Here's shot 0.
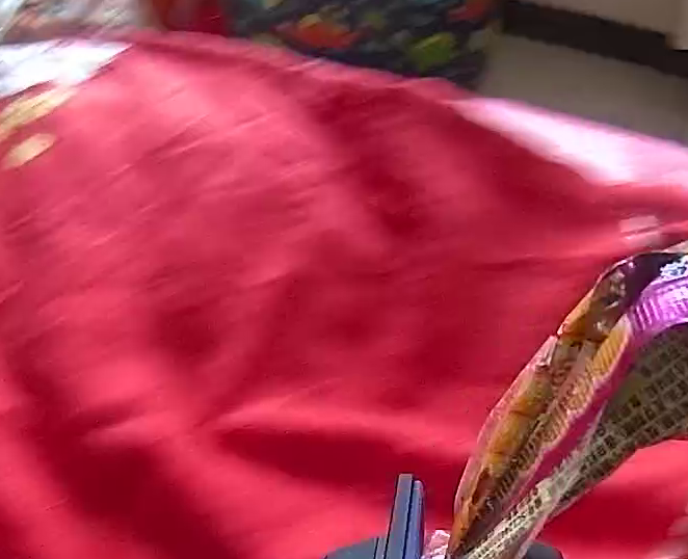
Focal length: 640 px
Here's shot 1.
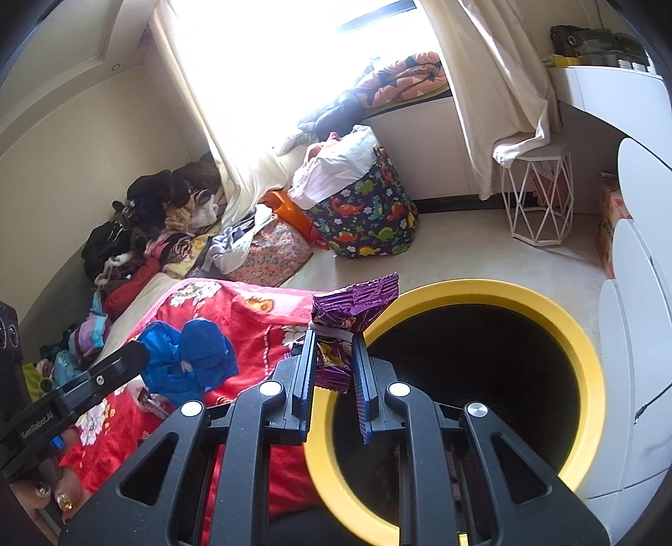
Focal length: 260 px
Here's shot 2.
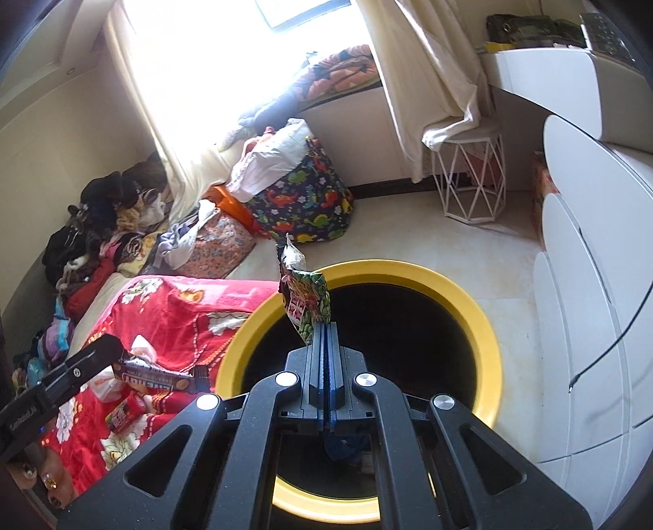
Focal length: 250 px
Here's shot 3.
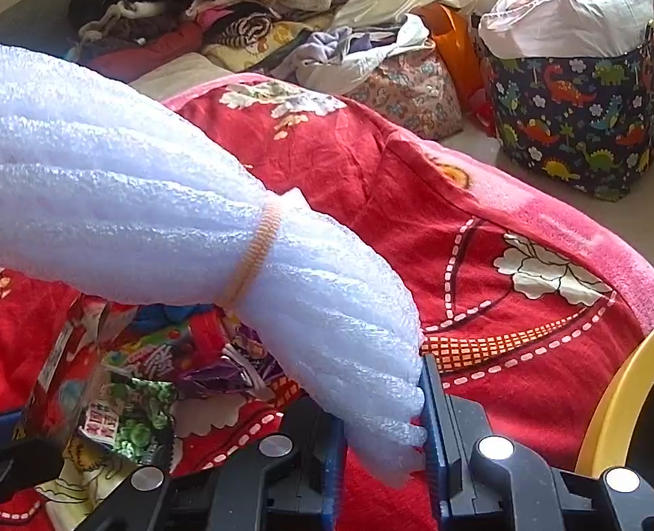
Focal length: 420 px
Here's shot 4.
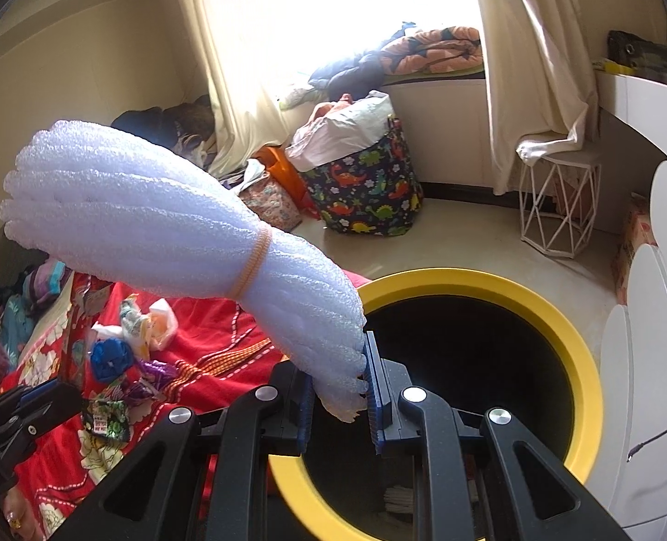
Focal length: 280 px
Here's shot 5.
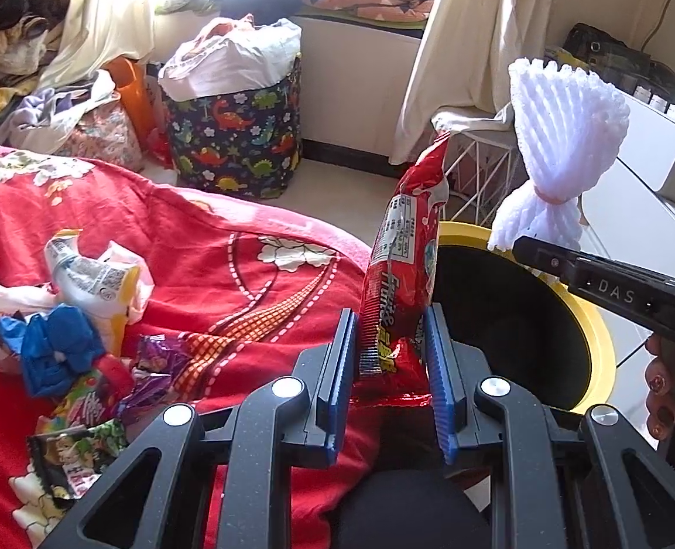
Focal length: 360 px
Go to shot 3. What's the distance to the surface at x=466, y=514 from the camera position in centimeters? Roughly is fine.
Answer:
6 centimeters.
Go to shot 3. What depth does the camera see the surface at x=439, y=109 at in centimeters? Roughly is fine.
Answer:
138 centimeters.
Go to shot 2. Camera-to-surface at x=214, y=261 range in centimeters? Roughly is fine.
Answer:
143 centimeters.
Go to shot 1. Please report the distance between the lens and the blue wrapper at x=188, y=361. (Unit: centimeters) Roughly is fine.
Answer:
14 centimeters.
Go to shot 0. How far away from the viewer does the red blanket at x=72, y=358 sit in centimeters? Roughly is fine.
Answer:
18 centimeters.
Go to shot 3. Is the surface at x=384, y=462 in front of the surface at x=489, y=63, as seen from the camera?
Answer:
Yes.
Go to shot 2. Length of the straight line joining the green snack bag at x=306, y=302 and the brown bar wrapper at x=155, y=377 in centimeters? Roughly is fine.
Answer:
12 centimeters.
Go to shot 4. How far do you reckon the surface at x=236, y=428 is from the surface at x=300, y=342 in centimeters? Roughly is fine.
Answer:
3 centimeters.
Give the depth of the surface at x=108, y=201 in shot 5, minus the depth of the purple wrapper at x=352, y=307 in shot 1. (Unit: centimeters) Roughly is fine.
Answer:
24 centimeters.
